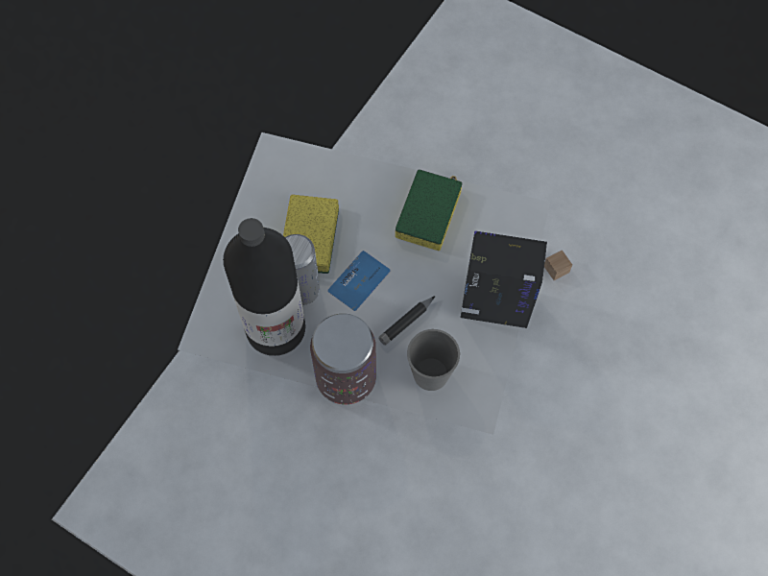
would the jar be more than 0.2 m across
(Y/N)
N
Would the cup make it through a 0.1 m-wide passage? (Y/N)
Y
Which is more close to camera, the marker or the bottle? Answer in a sentence.
That would be the bottle.
